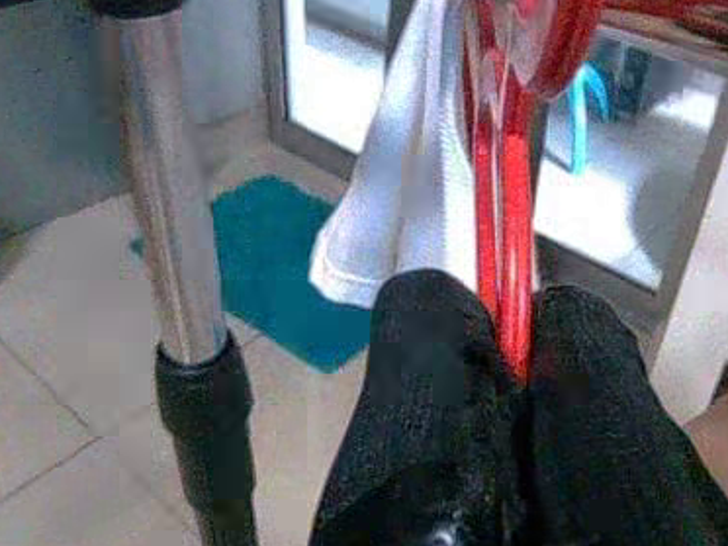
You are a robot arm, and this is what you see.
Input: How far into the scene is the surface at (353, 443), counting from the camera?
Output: 0.068 m
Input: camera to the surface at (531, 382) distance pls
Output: 0.076 m
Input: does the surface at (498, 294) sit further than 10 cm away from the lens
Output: no
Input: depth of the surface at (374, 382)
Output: 0.074 m
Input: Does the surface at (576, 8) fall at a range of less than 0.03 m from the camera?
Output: no
